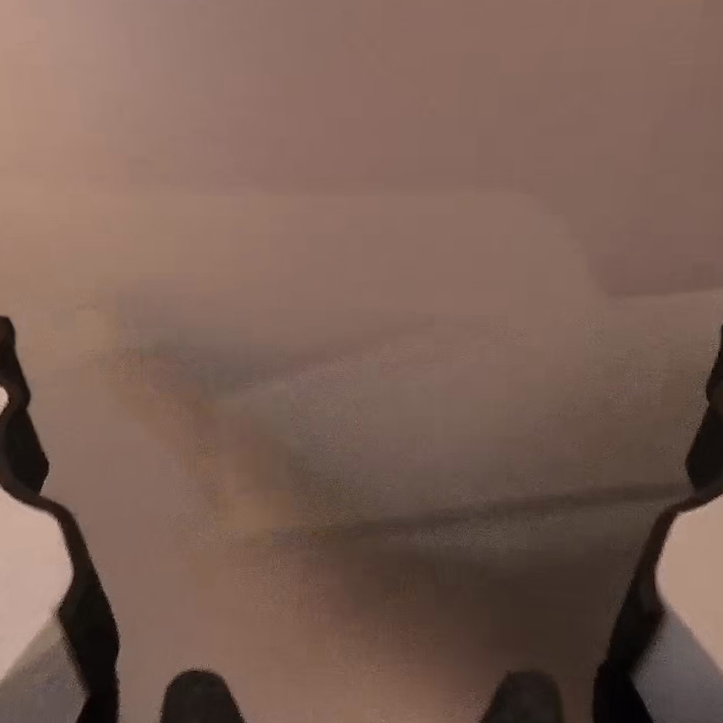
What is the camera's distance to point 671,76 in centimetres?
16.7

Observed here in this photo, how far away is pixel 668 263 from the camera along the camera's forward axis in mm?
180

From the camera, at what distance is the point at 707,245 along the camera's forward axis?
0.180 meters

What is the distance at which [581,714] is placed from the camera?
0.218 m

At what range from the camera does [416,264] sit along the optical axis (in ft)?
0.574

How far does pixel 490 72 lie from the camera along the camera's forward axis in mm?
163

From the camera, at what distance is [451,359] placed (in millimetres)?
183

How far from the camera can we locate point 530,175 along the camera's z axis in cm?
17.1

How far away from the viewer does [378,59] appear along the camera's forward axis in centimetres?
16.0
